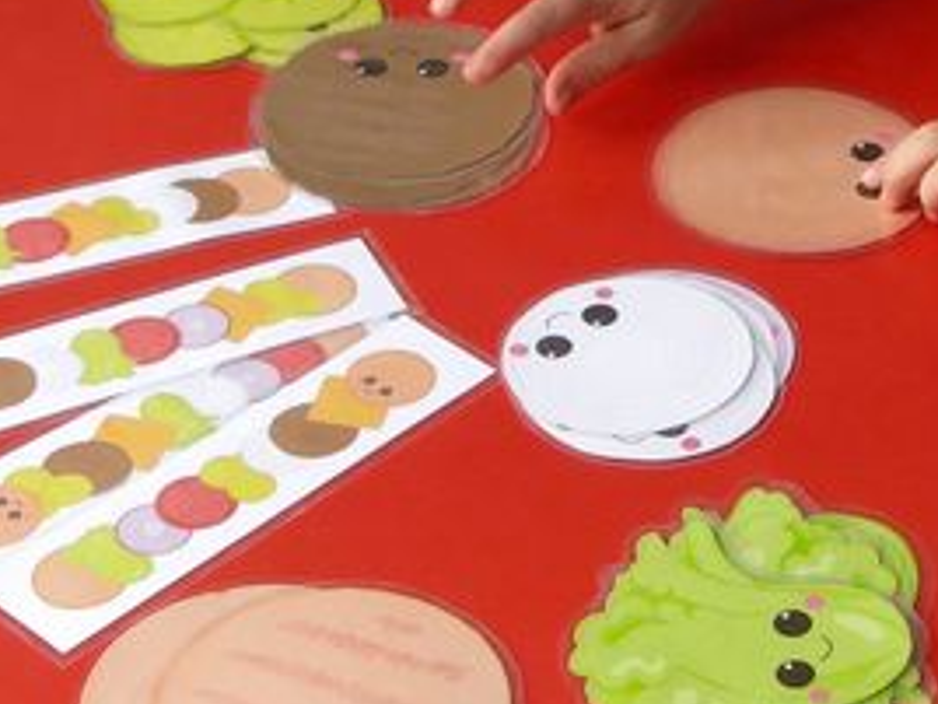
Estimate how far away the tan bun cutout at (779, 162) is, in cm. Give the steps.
Edges: (652, 164), (880, 176)
Physical span ≈ 8.6 cm
Span in the image = √((880 − 652)² + (176 − 164)²) = 228 px
Focal length ≈ 2830 px
Distance = focal length × physical span ÷ span in the image = 2830 × 8.6 ÷ 228 = 106.7 cm
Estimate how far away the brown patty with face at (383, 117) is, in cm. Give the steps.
Edges: (255, 127), (543, 108)
Physical span ≈ 11.1 cm
Span in the image = √((543 − 255)² + (127 − 108)²) = 289 px
Distance = focal length × physical span ÷ span in the image = 2830 × 11.1 ÷ 289 = 108.7 cm
